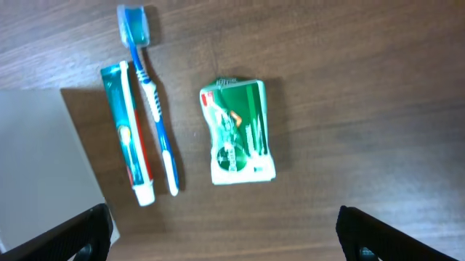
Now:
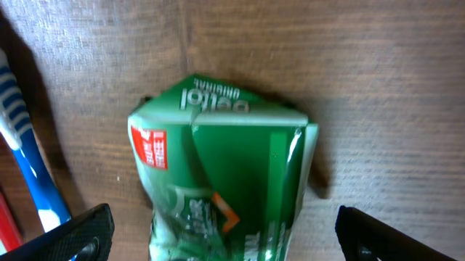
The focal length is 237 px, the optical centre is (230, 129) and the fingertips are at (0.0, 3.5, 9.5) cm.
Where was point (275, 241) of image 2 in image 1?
[257, 126]
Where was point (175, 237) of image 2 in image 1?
[220, 136]
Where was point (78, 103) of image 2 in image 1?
[178, 101]
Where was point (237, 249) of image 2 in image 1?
[243, 133]
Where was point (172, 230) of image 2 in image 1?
[218, 132]
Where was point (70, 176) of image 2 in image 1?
[174, 138]
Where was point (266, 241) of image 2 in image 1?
[253, 127]
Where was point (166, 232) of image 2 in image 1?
[216, 136]
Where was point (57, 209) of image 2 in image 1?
[170, 151]
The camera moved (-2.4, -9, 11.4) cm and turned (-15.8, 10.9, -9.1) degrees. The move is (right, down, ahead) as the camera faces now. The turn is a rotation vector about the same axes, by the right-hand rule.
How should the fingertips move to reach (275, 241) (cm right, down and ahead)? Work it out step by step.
In image 1: (257, 126)
Lens distortion: small
Without the rotation = (257, 126) rotated by (15.8, -10.9, 9.1) degrees = (217, 60)
Parallax in y = 60 - 241 = -181 px
Pixels from centre = 60 - 129 = -69 px
Depth = (focal length * move down - pixels from centre * move ahead) / parallax = (237 * (-9) - (-69) * 11.4) / (-181) = (-2133 - (-786.6)) / (-181) = -1346.4 / (-181) = 7.4 cm
Right of the camera = (x - centre x) * depth / focal length = (275 - 230) * 7.4 / 237 = 1.4 cm
Down from the camera = (y - centre y) * depth / focal length = (241 - 129) * 7.4 / 237 = 3.5 cm
Offset = (right, down, depth) - fingertips = (1.4, 3.5, 7.4) - (0.0, 3.5, 9.5) = (1.4, 0.0, -2.1) cm
Between the fingers? yes
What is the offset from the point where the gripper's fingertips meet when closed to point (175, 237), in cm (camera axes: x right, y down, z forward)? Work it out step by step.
In image 1: (220, 136)
Lens distortion: small
Without the rotation = (220, 136) rotated by (15.8, -10.9, 9.1) degrees = (177, 63)
Parallax in y = 63 - 237 = -174 px
Pixels from centre = 63 - 129 = -66 px
Depth = (focal length * move down - pixels from centre * move ahead) / parallax = (237 * (-9) - (-66) * 11.4) / (-174) = (-2133 - (-752.4)) / (-174) = -1380.6 / (-174) = 7.9 cm
Right of the camera = (x - centre x) * depth / focal length = (175 - 230) * 7.9 / 237 = -1.8 cm
Down from the camera = (y - centre y) * depth / focal length = (237 - 129) * 7.9 / 237 = 3.6 cm
Offset = (right, down, depth) - fingertips = (-1.8, 3.6, 7.9) - (0.0, 3.5, 9.5) = (-1.8, 0.1, -1.6) cm
Between the fingers? yes
